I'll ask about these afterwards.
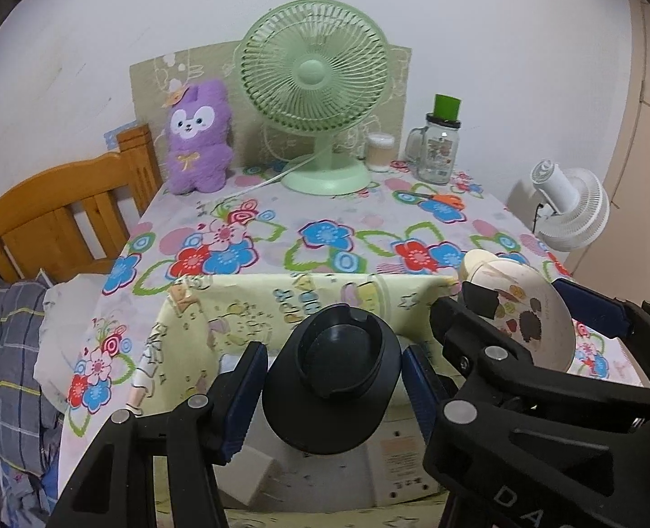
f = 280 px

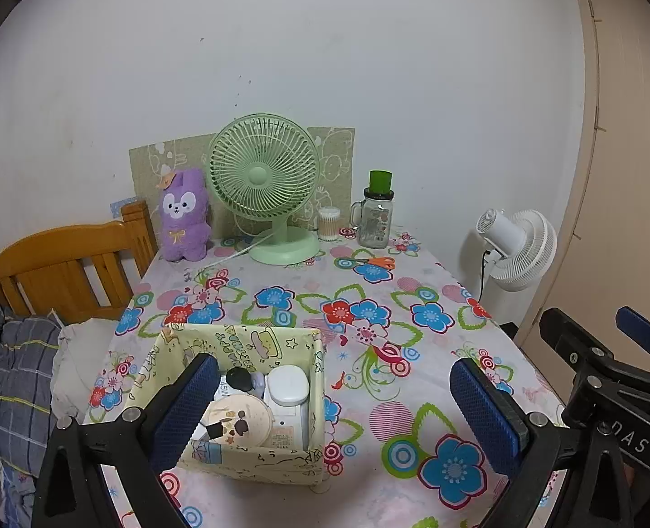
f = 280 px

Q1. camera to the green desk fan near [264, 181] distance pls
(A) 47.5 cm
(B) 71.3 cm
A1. (A)

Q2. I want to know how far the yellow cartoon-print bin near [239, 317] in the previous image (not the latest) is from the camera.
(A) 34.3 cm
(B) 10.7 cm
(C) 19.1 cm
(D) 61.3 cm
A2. (C)

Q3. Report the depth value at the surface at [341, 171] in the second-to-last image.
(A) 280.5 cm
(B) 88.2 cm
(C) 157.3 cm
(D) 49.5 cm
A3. (D)

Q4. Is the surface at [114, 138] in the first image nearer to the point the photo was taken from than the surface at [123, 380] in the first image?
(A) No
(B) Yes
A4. (A)

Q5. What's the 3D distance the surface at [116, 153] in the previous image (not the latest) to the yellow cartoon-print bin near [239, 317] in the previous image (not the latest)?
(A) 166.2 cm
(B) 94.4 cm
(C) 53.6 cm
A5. (C)

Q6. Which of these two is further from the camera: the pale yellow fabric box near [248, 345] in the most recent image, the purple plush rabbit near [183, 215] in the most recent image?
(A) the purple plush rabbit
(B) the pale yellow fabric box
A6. (A)

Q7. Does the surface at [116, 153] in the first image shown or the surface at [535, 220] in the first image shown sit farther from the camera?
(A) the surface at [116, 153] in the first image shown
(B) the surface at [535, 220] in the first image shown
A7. (B)

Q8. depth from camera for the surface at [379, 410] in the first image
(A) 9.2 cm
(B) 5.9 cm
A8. (A)

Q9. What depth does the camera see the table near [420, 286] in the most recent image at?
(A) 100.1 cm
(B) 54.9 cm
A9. (B)

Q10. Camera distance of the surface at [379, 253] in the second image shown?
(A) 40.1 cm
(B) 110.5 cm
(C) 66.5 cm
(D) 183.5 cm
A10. (C)

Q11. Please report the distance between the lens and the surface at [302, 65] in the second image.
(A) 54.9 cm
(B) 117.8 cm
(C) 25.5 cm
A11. (A)

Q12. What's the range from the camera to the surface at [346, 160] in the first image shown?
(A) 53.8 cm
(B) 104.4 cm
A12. (A)

